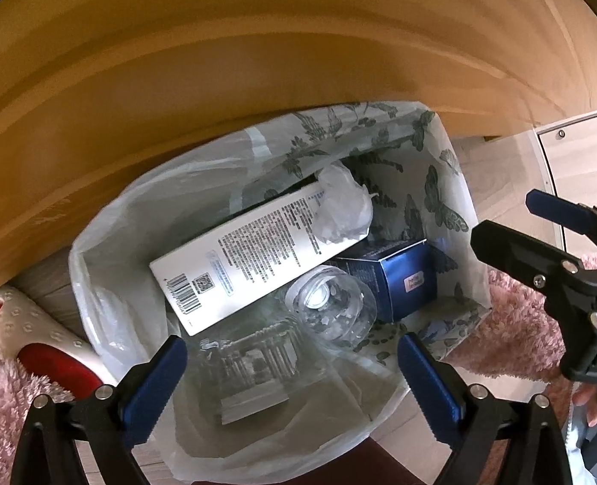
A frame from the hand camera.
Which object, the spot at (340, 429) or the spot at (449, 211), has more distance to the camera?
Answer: the spot at (449, 211)
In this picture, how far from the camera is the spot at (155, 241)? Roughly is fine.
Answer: 177 millimetres
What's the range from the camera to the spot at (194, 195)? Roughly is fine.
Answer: 148 millimetres
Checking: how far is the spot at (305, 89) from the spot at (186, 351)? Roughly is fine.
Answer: 140 millimetres
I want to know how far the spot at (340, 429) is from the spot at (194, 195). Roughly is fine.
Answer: 178 millimetres
